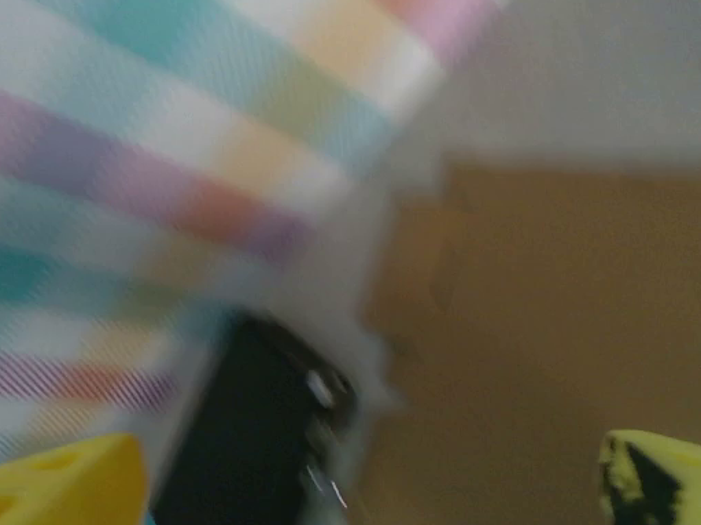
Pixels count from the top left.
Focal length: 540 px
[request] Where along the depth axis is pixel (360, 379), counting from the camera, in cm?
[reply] 59.0 cm.
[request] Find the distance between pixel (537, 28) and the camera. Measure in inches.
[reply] 21.3 in.
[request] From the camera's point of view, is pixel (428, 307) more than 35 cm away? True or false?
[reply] True.
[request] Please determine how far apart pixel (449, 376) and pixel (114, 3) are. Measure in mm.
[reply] 450 mm.
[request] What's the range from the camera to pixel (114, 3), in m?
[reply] 0.466 m.
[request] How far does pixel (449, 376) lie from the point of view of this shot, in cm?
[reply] 51.3 cm.
